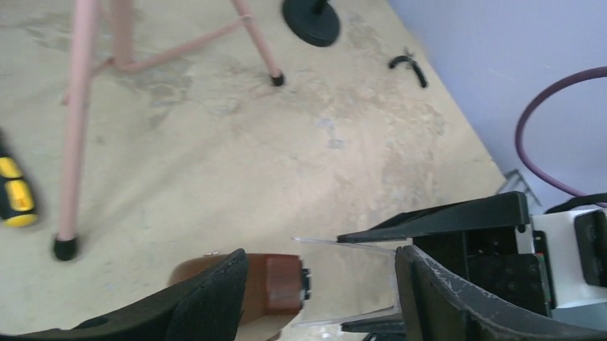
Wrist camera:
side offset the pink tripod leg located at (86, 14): 16 cm left
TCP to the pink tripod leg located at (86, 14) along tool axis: 16 cm
